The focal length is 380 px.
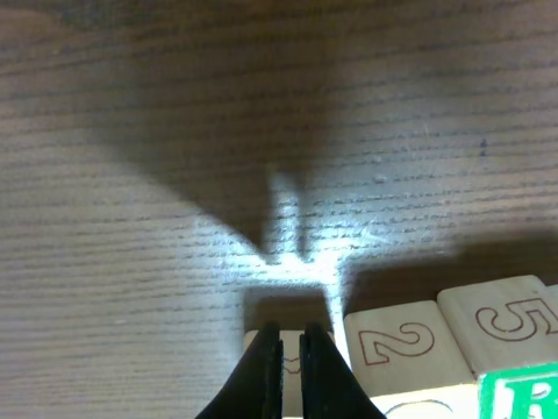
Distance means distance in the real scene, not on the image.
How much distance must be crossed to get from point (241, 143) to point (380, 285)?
60 millimetres

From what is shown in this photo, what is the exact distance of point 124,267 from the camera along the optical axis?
0.365ft

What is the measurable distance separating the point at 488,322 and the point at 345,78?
0.246 feet

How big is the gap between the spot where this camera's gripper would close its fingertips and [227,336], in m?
0.04

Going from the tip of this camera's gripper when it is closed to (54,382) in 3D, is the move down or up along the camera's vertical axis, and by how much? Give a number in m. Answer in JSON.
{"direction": "down", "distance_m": 0.028}

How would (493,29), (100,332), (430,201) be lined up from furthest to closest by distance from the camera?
(100,332), (430,201), (493,29)

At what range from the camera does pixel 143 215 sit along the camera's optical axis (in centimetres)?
10.3

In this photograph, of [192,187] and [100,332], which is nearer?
[192,187]

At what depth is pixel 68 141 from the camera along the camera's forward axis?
0.306 ft

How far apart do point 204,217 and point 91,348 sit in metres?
0.07

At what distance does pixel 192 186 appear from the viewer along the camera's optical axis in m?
0.10

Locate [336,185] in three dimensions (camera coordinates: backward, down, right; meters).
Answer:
(-0.098, -0.006, 0.015)

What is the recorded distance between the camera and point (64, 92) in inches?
3.45

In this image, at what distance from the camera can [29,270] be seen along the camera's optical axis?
112mm

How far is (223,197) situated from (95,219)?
0.04m

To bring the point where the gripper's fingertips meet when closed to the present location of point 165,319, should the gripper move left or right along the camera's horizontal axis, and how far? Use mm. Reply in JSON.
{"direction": "left", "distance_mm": 38}

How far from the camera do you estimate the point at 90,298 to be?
117 millimetres

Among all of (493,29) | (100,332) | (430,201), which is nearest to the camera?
(493,29)

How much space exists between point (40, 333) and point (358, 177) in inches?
4.47

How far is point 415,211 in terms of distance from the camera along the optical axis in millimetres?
101

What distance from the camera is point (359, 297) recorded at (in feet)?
0.38

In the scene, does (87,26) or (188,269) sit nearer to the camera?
(87,26)

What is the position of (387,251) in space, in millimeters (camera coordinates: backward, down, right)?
(-108, 12, 31)

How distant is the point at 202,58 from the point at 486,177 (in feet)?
0.25

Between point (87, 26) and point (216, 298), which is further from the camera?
point (216, 298)

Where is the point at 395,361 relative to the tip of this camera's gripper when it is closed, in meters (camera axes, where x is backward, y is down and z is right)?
(-0.004, 0.006, 0.029)

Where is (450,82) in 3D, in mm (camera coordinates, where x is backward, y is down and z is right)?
(-85, -29, 39)
